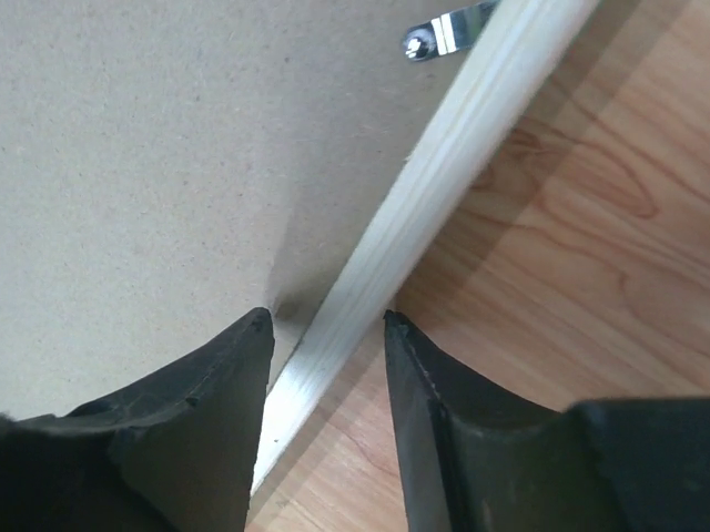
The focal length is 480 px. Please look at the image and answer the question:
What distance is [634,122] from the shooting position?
10.4 cm

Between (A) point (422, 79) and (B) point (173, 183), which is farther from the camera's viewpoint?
(B) point (173, 183)

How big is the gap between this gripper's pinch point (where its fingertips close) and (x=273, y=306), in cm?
2.1

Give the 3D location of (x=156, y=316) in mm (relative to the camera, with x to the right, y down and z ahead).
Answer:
(-75, 19, 178)

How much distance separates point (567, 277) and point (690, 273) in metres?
0.03

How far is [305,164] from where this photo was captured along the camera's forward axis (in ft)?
0.42

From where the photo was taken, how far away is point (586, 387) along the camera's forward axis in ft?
0.44

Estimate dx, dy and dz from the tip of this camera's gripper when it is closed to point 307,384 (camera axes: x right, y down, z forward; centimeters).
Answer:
(-0.8, 2.3, 1.2)

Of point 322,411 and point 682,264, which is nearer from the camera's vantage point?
point 682,264

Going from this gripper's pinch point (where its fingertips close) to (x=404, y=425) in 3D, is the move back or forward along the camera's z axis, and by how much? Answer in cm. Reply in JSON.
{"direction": "back", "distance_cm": 2.5}

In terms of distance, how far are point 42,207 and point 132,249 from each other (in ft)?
0.14

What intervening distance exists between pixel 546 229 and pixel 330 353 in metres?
0.07

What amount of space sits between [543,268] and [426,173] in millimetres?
41

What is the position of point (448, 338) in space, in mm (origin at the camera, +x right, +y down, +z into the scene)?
(28, 22, 145)

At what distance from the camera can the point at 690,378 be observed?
123 millimetres

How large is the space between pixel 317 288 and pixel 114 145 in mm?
79

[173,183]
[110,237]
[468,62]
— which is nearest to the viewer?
[468,62]

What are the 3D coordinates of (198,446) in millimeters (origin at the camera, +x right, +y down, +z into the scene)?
(-26, 29, 77)

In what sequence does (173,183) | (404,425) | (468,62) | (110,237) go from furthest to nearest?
1. (110,237)
2. (173,183)
3. (404,425)
4. (468,62)

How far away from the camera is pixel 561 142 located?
4.37 inches

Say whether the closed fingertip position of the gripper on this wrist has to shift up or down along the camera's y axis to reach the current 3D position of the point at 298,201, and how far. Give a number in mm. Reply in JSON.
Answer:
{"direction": "up", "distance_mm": 36}

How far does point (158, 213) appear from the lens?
15.5 centimetres

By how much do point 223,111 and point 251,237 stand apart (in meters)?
0.04

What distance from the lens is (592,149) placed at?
109mm

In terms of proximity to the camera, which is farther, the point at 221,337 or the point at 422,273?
the point at 422,273

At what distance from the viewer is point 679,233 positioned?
0.361 ft

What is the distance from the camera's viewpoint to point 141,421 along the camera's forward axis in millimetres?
63
